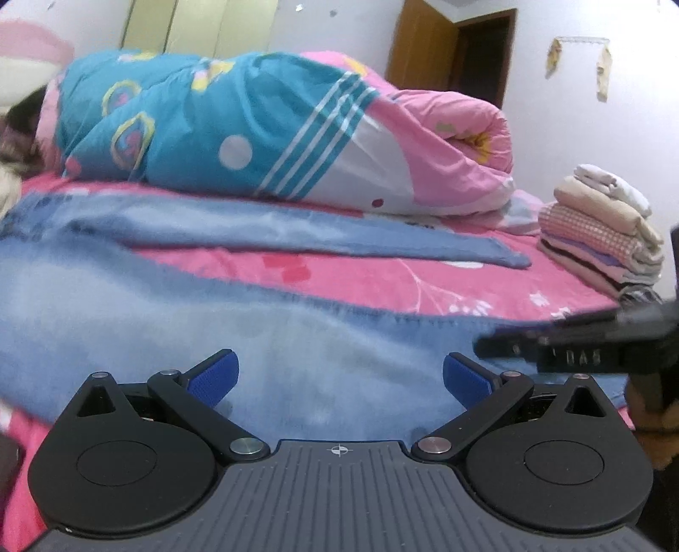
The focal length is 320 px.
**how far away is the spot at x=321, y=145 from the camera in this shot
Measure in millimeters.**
I'd estimate 483 millimeters.

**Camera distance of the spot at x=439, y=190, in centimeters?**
The camera is 56.8 centimeters from the spot at x=439, y=190.

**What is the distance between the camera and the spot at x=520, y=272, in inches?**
Roughly 19.2 inches from the viewpoint.

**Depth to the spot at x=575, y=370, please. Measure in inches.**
Approximately 4.9 inches.

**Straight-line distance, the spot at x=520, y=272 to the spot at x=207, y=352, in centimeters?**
Somewhere around 50.1 centimeters.

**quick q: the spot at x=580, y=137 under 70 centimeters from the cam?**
no

